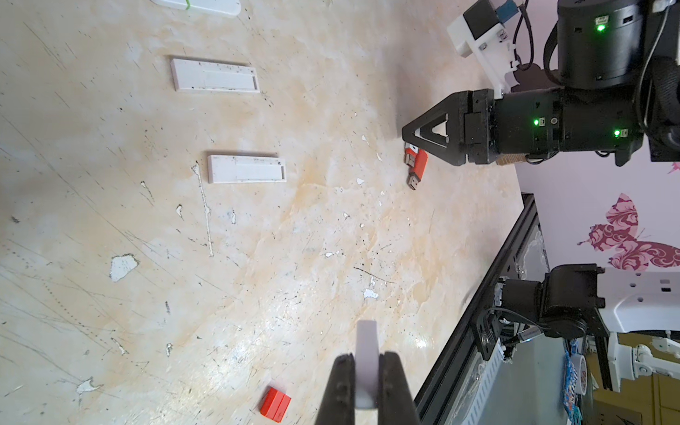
The estimated depth of the small red cover @ x=276, y=404 from the camera is 229 mm.
Going straight from the small red cover @ x=276, y=404 to the point at x=261, y=3 covers 281 mm.
From the point at x=228, y=138 to the point at x=232, y=239 it is 65 mm.
The camera sees the point at x=591, y=143 at a depth of 255 mm.
The 3D distance between the point at x=591, y=143 and the point at x=78, y=73 comes to 365 mm.
